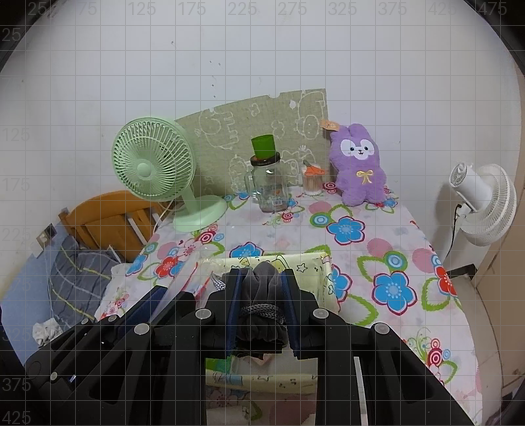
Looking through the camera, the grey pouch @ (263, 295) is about twelve centimetres away.
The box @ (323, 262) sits twenty-three centimetres from the camera.
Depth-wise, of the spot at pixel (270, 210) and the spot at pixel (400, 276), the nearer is the spot at pixel (400, 276).
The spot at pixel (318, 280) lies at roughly twenty-five centimetres from the camera.
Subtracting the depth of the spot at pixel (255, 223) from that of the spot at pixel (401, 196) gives nine centimetres.
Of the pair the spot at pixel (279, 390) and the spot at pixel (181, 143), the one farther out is the spot at pixel (181, 143).
